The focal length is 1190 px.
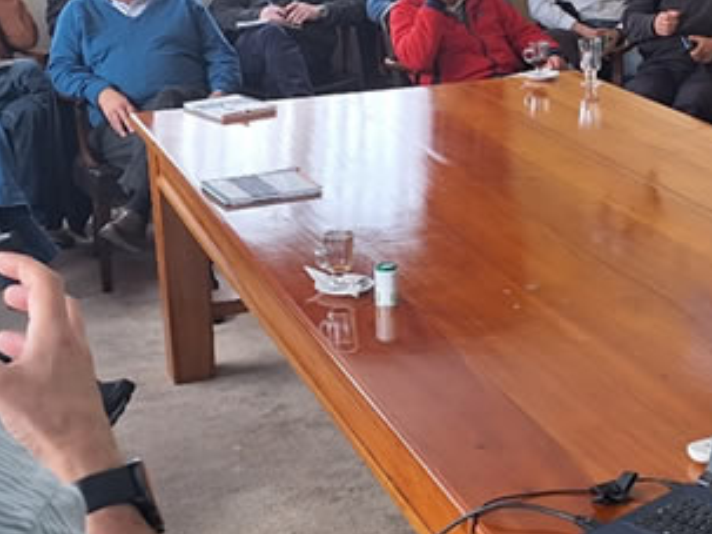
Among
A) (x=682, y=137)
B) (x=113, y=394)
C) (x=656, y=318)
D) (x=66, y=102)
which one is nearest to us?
(x=656, y=318)

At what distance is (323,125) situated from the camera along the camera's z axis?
3.02m

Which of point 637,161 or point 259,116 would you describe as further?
point 259,116

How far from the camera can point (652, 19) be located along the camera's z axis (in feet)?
15.7

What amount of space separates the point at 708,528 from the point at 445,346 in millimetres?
532

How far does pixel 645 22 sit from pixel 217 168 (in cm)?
270

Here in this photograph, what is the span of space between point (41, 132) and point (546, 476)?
298 centimetres

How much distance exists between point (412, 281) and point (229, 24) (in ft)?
10.6

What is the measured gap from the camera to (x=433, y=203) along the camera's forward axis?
238 centimetres

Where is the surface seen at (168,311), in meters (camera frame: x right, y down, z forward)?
(-0.50, 0.12, 3.10)

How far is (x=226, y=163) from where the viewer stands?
2.69m

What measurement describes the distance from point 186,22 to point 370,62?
134cm

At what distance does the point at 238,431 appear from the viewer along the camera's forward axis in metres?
2.88

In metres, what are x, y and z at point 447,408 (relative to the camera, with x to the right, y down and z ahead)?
(0.11, 0.18, 1.55)

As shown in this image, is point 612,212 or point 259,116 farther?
point 259,116

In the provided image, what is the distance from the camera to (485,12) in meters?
4.61

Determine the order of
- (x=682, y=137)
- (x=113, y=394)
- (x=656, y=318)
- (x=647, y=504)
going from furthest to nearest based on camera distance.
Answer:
(x=682, y=137), (x=113, y=394), (x=656, y=318), (x=647, y=504)

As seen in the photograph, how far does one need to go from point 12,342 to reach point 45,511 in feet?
1.50

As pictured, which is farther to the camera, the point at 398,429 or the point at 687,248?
the point at 687,248

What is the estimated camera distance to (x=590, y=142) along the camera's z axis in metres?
2.81

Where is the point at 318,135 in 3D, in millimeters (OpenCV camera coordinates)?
(-94, -326, 2928)

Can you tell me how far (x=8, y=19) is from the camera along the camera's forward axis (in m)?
4.60

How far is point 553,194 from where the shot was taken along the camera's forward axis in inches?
95.4
